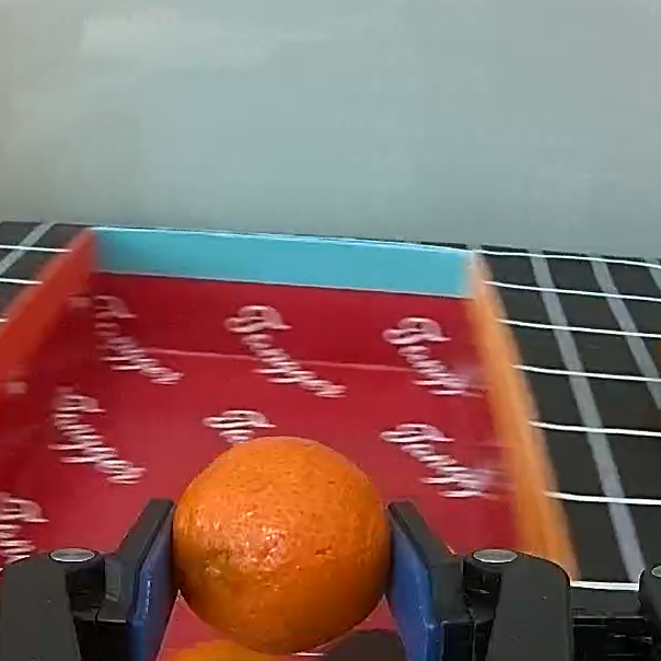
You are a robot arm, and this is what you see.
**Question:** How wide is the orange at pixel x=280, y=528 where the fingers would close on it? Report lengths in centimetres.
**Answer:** roughly 3.4cm

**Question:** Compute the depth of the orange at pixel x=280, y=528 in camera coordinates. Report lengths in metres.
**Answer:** It's roughly 0.121m from the lens.

